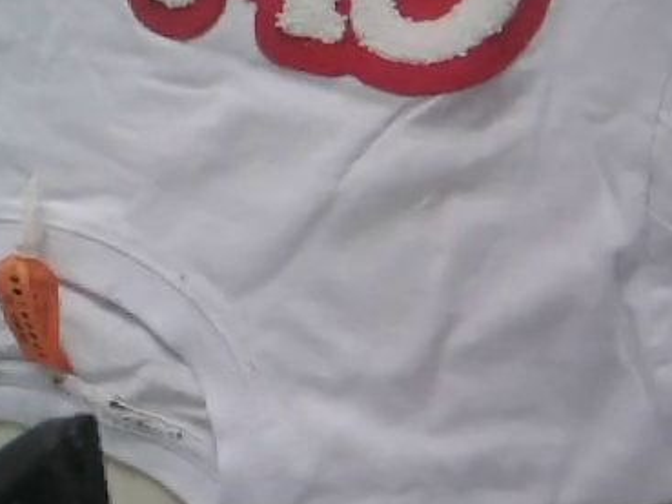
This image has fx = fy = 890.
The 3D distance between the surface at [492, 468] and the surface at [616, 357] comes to 59 millimeters.
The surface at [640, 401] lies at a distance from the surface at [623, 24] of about 125 millimeters.
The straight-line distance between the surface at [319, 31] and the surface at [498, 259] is 100 millimeters.
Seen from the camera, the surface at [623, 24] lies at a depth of 283 millimeters.
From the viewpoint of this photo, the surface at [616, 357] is 297 millimeters away.
